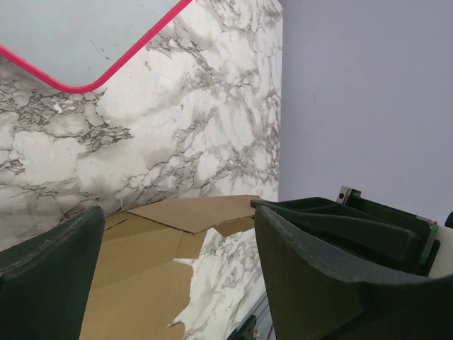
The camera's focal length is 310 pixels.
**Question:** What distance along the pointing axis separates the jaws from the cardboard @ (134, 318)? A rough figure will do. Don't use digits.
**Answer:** Fifteen millimetres

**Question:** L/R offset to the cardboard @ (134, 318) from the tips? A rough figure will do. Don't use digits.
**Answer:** Fifty-eight millimetres to the left

